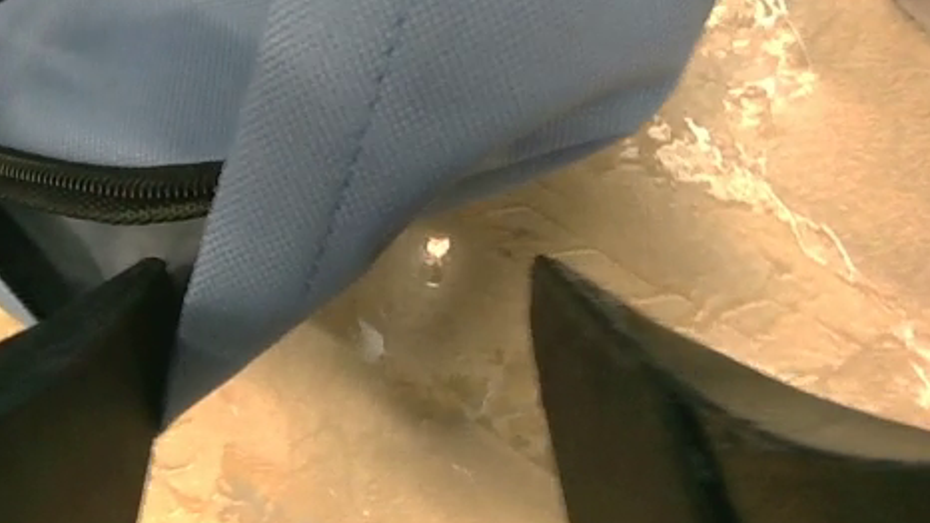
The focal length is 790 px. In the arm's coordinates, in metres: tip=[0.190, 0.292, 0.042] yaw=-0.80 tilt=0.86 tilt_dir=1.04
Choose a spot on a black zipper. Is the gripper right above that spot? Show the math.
Black zipper: pixel (78, 190)
Where the gripper would land: (351, 276)
Offset right in the picture ≈ -0.054 m
Offset up in the picture ≈ 0.015 m
Picture right, in the arm's axes = (cos(yaw), sin(yaw)) = (cos(-0.80), sin(-0.80)) = (0.697, -0.717)
Picture up, in the arm's axes = (-sin(yaw), cos(yaw)) = (0.717, 0.697)
Move = offset right × picture right + offset up × picture up = -0.054 × (0.697, -0.717) + 0.015 × (0.717, 0.697) = (-0.027, 0.049) m
Target = tip + move = (0.190, 0.292) + (-0.027, 0.049) = (0.163, 0.341) m
Distance to move = √((-0.027)² + 0.049²) = 0.056 m
Lined up (within 0.02 m)? 0.056 ≥ 0.02, so no
